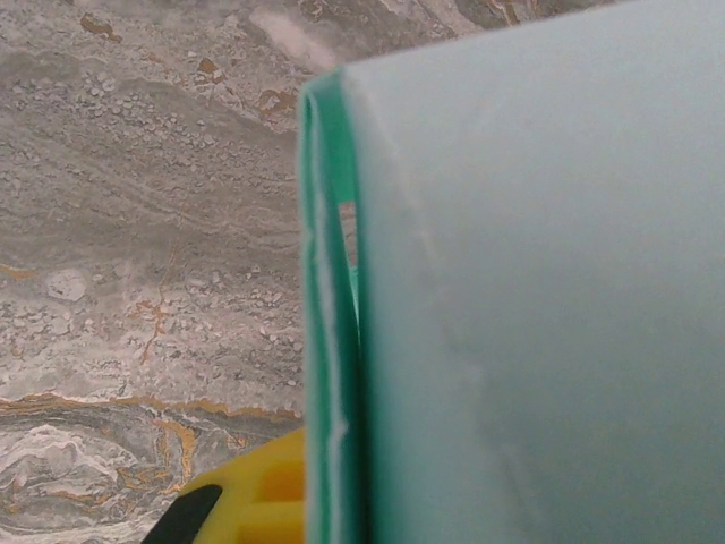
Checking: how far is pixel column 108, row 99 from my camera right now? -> Roughly 14.2 cm.
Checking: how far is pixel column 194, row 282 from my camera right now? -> Roughly 15.2 cm.
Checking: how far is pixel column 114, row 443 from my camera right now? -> Roughly 14.4 cm.
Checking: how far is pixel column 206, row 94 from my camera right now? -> Roughly 15.2 cm.
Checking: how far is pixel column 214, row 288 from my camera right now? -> Roughly 15.4 cm.
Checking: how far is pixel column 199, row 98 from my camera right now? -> Roughly 15.1 cm.
